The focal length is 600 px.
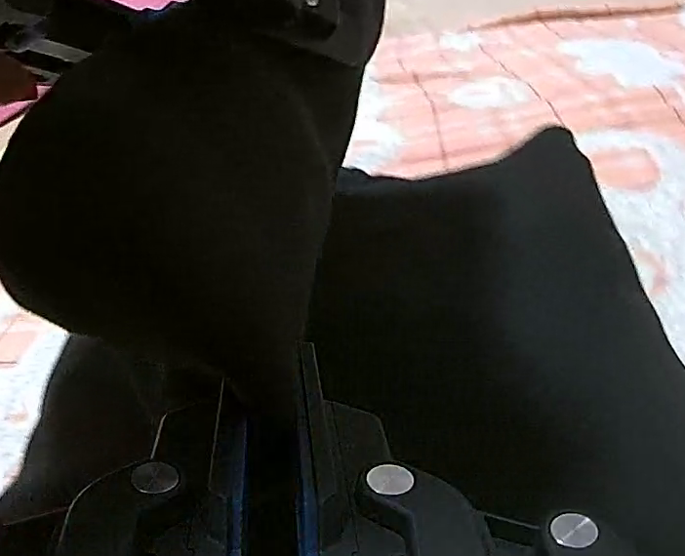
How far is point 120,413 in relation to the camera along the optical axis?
7.23 inches

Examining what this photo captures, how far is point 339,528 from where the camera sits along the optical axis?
0.07 meters

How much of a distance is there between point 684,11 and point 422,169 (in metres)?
0.41

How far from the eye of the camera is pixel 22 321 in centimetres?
32.3

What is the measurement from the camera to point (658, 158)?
309 millimetres

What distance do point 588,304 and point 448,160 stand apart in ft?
0.59

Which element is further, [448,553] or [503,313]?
[503,313]

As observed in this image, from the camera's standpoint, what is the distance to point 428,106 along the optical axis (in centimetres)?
43.6

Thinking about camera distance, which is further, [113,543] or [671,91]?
[671,91]

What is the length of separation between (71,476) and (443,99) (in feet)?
1.25

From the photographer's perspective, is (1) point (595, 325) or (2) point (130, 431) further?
(1) point (595, 325)

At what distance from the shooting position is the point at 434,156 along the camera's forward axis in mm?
371

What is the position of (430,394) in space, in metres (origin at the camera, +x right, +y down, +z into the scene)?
(0.030, 0.039, 0.196)

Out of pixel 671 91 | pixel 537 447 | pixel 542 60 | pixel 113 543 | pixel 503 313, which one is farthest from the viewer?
pixel 542 60

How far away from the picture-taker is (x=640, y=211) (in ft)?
0.90

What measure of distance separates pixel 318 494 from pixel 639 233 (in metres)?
0.24

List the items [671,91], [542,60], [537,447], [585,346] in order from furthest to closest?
[542,60], [671,91], [585,346], [537,447]

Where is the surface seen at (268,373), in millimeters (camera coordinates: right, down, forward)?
(-13, 17, 104)

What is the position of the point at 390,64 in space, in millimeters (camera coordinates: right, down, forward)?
(49, -201, 545)

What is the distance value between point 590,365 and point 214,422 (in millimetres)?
139

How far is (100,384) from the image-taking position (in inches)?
7.59

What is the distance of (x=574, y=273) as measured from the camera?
222mm

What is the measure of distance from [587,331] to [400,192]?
126 millimetres
